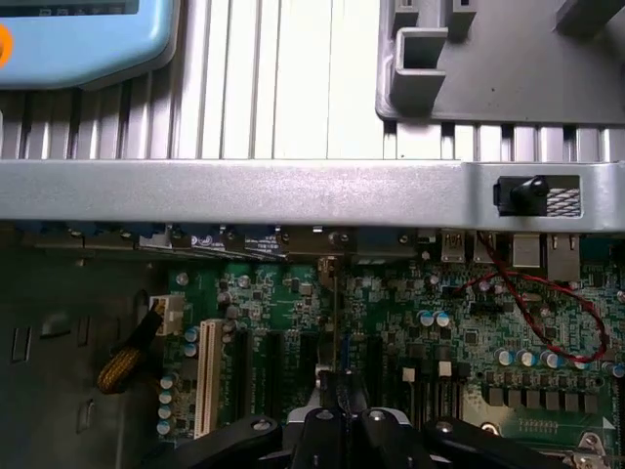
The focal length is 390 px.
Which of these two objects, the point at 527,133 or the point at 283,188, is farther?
the point at 527,133

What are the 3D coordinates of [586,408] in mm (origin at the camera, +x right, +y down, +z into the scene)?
(155, 96, 215)

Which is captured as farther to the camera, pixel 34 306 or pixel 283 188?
pixel 34 306

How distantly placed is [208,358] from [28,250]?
117 mm

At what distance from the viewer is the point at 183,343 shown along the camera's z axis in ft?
0.811

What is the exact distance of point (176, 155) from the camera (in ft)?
0.913

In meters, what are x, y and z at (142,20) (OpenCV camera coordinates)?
(-0.111, -0.144, 0.250)

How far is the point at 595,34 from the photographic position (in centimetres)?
25.4

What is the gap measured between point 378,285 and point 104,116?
23.6 centimetres

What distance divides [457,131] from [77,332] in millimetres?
256

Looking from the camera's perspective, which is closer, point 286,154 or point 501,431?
point 501,431

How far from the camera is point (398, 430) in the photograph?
0.319ft

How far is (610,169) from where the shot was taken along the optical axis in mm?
89

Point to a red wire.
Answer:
[546,304]

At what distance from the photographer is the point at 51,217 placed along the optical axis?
102 mm

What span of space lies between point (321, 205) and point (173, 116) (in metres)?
0.231

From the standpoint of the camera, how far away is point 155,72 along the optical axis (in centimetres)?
28.6

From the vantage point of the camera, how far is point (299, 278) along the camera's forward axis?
24.3 centimetres
